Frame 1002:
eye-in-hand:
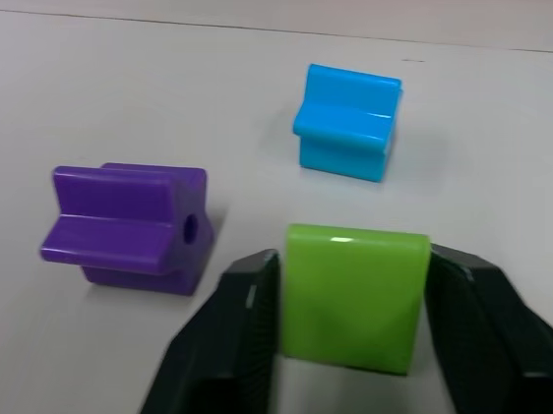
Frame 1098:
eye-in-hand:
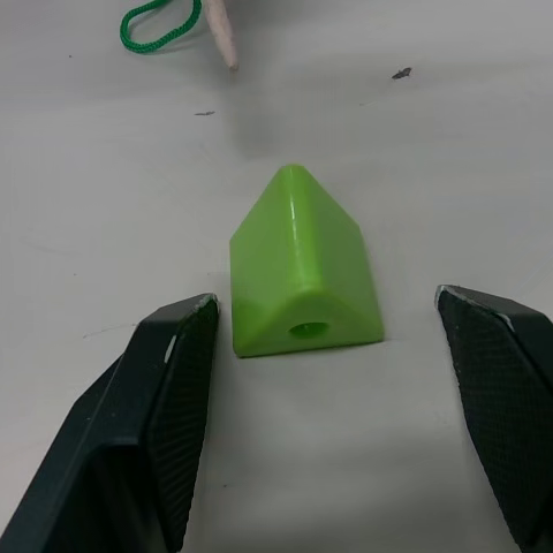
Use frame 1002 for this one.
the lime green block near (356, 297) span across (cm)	2.9
